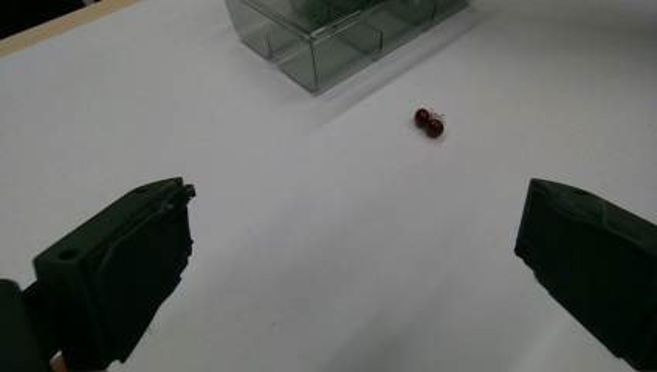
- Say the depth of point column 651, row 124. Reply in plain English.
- Roughly 8.0 inches from the viewpoint.
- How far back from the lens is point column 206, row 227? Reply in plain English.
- I'd estimate 7.4 inches.
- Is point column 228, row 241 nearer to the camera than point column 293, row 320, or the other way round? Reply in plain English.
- Closer: point column 293, row 320
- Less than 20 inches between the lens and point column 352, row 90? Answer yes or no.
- yes
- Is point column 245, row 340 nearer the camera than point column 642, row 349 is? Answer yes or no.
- no
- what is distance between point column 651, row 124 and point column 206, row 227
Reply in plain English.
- About 10.7 inches.
